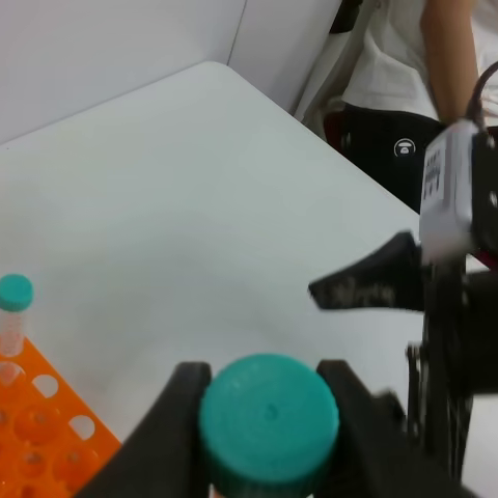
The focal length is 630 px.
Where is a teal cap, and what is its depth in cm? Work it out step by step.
Location: (268, 419)
Opposite edges: (199, 425), (337, 425)
Size in pixels = 337 - 199 = 138 px
Physical size ≈ 2.1 cm
Distance = focal length × physical size / size in pixels = 630 × 2.1 / 138 = 9.6 cm
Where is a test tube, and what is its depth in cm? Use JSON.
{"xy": [12, 289], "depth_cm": 33.8}
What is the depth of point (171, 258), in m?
0.516
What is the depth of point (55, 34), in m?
0.472
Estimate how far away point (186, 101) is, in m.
0.649
